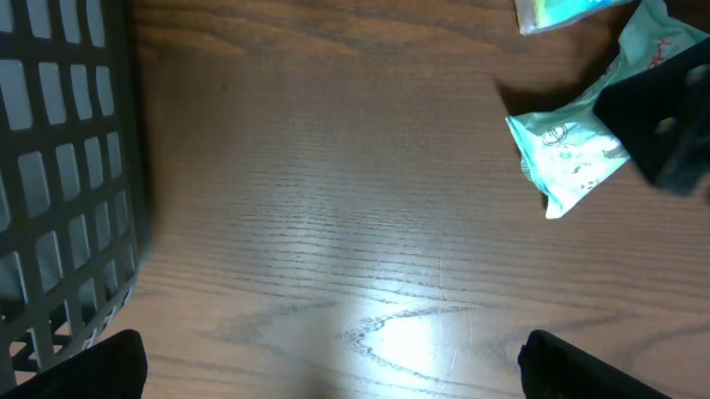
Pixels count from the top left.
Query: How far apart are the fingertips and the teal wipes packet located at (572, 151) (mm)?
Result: 197 mm
